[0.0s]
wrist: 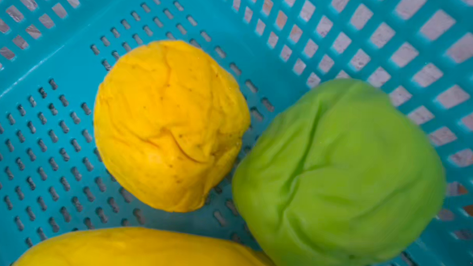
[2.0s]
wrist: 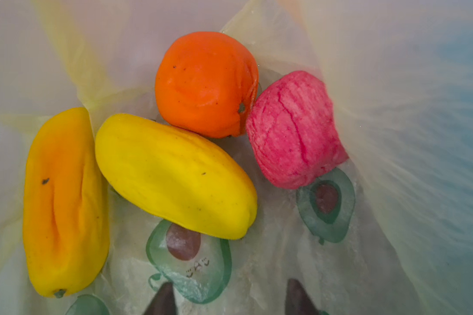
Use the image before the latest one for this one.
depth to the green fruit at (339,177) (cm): 8.4
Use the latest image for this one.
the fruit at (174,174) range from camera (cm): 17.9
